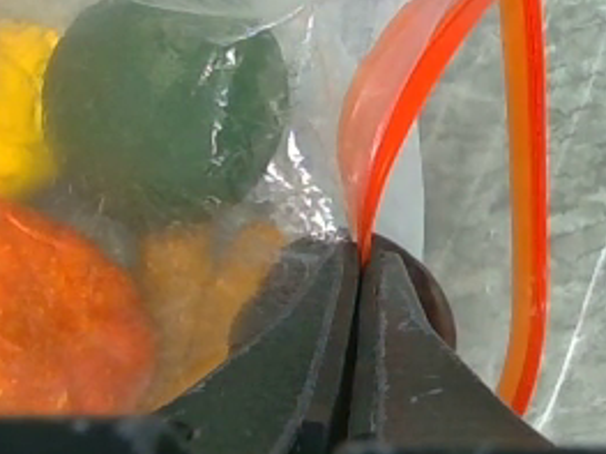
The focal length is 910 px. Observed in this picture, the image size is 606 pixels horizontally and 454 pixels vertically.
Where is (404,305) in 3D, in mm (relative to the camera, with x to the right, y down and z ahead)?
(13, 10, 115)

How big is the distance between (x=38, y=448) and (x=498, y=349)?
0.369m

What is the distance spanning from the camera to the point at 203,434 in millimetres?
78

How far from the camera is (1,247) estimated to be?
0.741ft

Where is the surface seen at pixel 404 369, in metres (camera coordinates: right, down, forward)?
(0.011, 0.015, 0.094)

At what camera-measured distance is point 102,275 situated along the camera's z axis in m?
0.236

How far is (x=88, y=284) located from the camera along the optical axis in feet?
0.762

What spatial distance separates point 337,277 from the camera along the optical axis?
0.421ft

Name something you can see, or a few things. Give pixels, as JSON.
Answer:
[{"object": "avocado", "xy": [167, 100]}, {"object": "zip-top bag", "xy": [339, 8]}, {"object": "zipper", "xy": [524, 157]}]

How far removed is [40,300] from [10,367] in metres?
0.017

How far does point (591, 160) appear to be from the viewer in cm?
40.4

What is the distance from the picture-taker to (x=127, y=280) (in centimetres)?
24.1

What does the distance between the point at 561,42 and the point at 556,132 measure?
0.136ft

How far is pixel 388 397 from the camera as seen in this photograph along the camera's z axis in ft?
0.285
